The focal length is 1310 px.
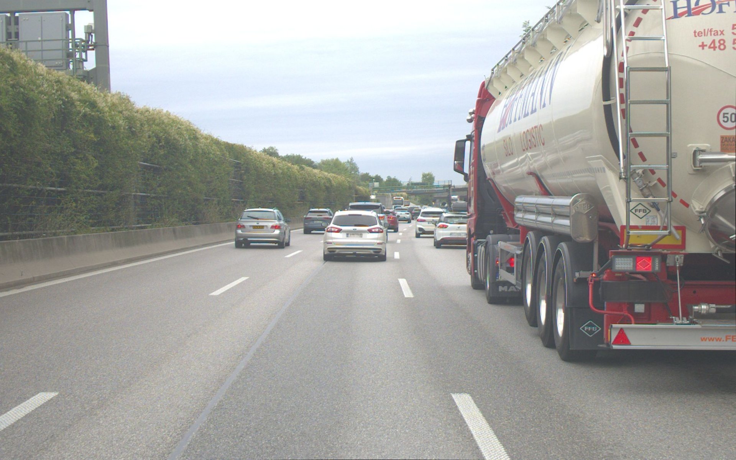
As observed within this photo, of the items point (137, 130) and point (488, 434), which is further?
point (137, 130)

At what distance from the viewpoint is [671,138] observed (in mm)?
9729

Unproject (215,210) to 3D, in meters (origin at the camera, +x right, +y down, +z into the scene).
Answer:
(-6.30, -0.62, 55.05)

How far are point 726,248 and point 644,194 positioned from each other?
0.81 m

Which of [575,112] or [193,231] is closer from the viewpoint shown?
[575,112]

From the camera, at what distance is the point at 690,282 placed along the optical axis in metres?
9.91

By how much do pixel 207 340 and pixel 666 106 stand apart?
6957 mm

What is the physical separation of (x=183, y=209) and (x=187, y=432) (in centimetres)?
3710

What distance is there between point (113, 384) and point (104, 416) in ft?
5.92

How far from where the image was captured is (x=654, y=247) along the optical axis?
32.3ft

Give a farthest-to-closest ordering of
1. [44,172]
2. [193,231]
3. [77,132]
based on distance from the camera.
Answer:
[193,231] > [77,132] > [44,172]

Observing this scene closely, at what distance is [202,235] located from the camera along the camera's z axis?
4854 cm

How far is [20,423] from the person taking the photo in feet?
30.3

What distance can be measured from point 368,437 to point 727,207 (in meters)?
3.34

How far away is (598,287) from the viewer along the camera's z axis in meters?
11.8

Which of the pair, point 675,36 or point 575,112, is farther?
point 575,112

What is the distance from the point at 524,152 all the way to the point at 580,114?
5.18 m

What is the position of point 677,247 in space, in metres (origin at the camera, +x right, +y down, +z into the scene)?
(2.40, 0.17, 10.12)

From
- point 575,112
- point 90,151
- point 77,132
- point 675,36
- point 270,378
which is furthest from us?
point 90,151

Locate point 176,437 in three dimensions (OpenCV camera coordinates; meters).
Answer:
(-1.26, 1.40, 8.73)

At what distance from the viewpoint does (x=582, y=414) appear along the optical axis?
9952mm

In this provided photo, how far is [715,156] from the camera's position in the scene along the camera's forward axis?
9.62 meters

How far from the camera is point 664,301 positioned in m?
10.2
